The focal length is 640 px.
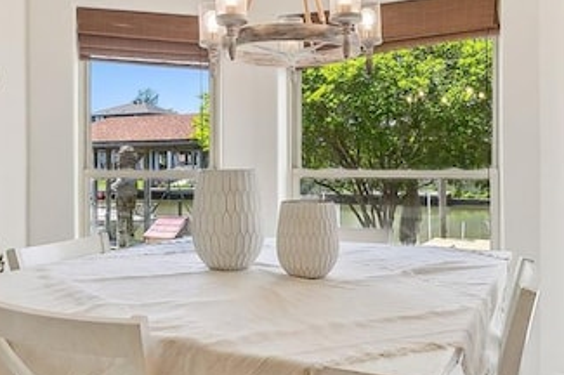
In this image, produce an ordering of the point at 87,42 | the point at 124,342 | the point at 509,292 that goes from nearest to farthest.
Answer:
the point at 124,342 → the point at 509,292 → the point at 87,42

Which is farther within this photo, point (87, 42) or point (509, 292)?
point (87, 42)

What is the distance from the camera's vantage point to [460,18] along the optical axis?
3008 millimetres

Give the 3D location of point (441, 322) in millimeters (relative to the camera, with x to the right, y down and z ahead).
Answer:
(340, 286, 1351)

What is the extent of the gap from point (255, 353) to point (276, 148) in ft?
7.77

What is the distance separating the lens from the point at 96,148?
354 cm

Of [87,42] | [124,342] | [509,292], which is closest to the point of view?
[124,342]

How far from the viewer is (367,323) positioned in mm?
1330

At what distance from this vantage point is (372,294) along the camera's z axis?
161 centimetres

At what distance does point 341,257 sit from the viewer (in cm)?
215

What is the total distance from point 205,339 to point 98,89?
2.61 m

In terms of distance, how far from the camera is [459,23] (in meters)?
3.01

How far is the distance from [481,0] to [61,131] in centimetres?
221

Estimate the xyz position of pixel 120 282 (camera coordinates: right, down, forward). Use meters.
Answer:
(-0.44, 0.26, 1.77)

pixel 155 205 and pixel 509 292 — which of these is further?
pixel 155 205

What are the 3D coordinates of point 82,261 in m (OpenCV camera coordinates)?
(-0.65, 0.24, 2.11)

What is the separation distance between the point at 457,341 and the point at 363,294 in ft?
1.34

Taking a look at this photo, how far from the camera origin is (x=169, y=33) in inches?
135

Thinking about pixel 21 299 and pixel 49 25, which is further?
pixel 49 25

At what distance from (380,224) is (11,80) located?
6.68 ft

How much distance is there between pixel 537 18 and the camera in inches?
112

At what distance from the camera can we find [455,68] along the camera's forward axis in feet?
10.4

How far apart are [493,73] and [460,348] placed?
2.18 m
